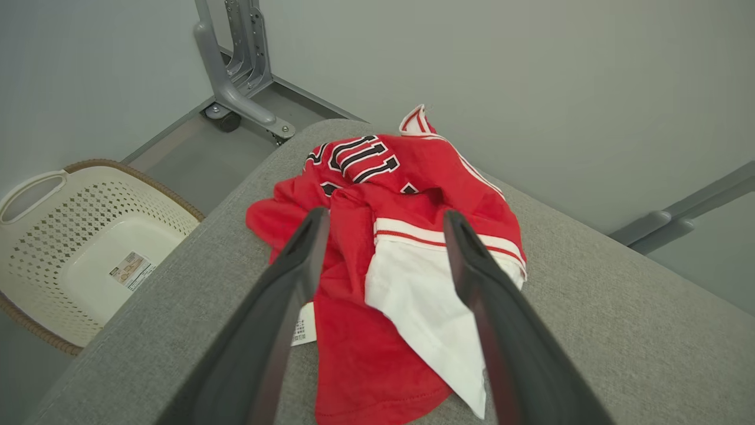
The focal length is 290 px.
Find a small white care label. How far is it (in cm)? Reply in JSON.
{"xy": [305, 332], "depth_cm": 19.5}
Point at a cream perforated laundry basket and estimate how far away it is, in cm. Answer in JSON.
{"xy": [87, 241], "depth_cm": 41.8}
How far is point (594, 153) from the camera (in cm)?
47.6
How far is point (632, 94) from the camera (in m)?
0.383
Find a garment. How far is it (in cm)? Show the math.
Pixel: (389, 180)
Endpoints: (352, 138), (444, 398)
Span in pixels = √((444 - 352)² + (398 - 138)²) = 276 px
Actual span ≈ 20.5 cm
Depth = focal length × actual span / span in pixels = 290 × 20.5 / 276 = 21.5 cm
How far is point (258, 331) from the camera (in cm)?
6.5
